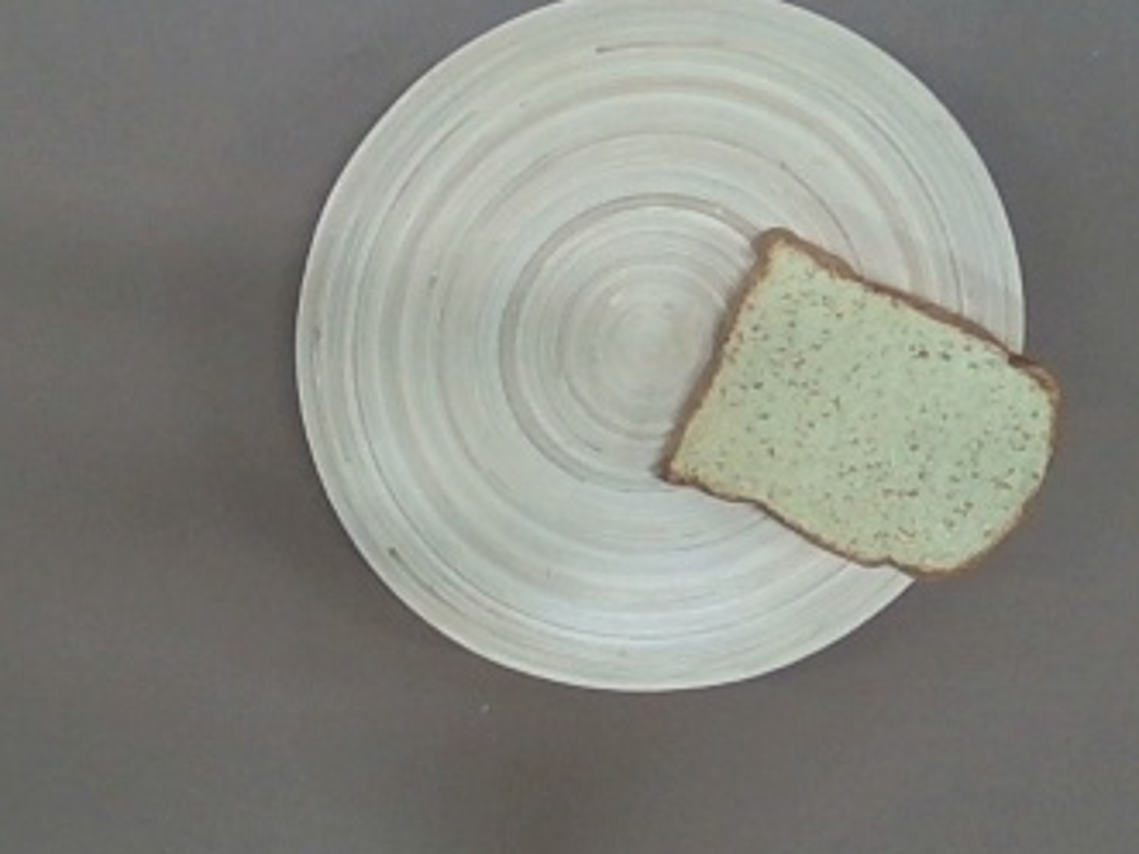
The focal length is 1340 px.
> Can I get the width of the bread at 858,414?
13.9 cm
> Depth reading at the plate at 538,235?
55.5 cm
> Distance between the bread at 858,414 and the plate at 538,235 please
15.1 cm
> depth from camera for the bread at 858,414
54.6 cm
